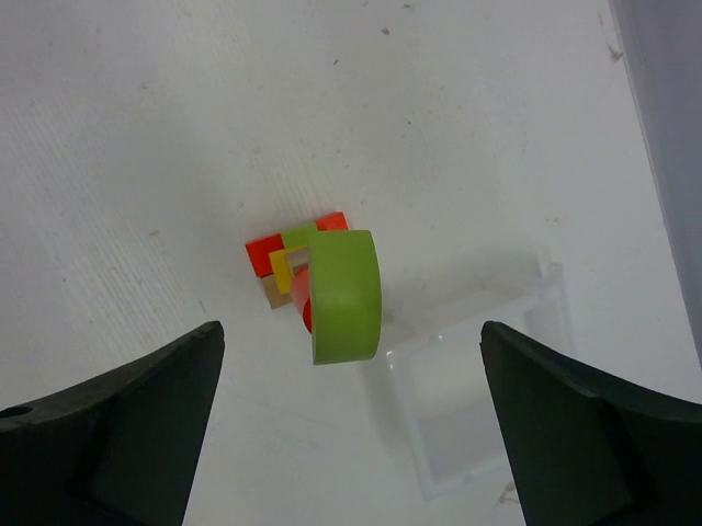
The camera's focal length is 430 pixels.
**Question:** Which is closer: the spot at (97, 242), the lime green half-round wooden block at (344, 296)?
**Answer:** The lime green half-round wooden block at (344, 296)

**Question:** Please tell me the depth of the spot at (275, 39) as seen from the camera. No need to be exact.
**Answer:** 31 centimeters

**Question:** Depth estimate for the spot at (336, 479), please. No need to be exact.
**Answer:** 37 centimeters

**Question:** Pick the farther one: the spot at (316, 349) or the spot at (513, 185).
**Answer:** The spot at (513, 185)

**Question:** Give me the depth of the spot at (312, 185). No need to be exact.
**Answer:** 33 centimeters

